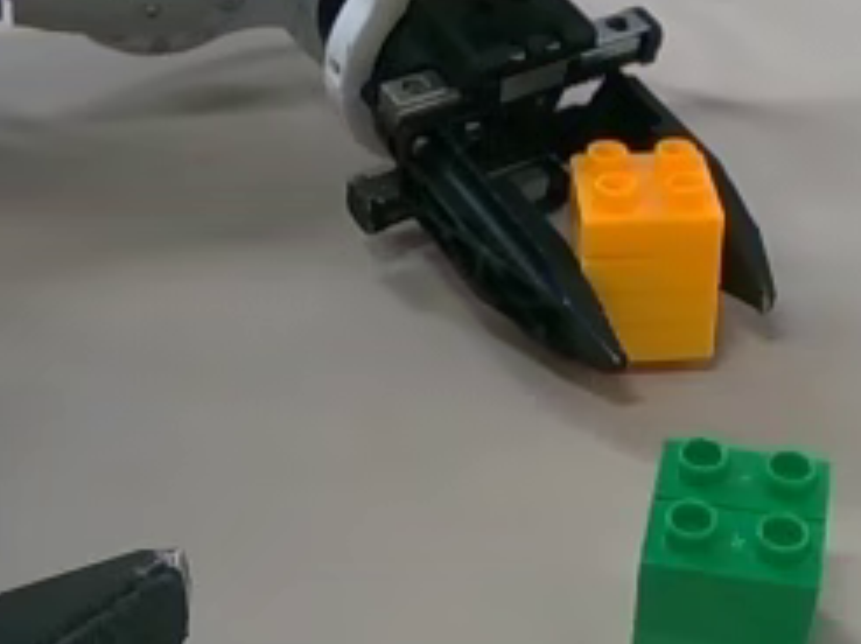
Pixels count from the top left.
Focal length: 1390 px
Plotting raw top-origin pixel (x, y) centers on a standard y-up chart, which point sits nearer the chart's top, the small studded yellow-orange plastic cube at (649,215) or the studded green cube at (733,530)? the studded green cube
Which half of the frame is the better place to drop a tool that must not touch the small studded yellow-orange plastic cube at (649,215), right or left? left
Sweeping your eyes across from the left edge, would the small studded yellow-orange plastic cube at (649,215) be seen after or before the midpoint? after
